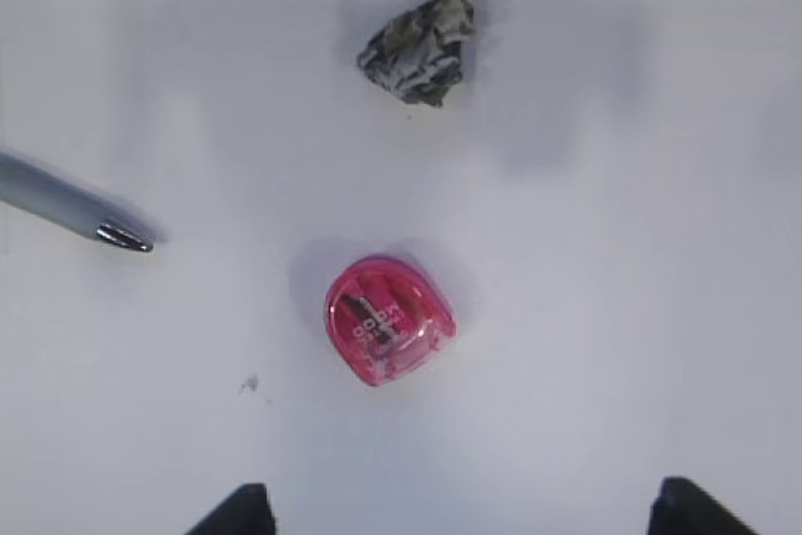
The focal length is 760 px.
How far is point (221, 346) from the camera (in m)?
0.271
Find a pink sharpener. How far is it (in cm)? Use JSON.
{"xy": [390, 321], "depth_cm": 24.9}
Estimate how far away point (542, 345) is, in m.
0.265
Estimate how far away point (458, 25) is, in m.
0.223
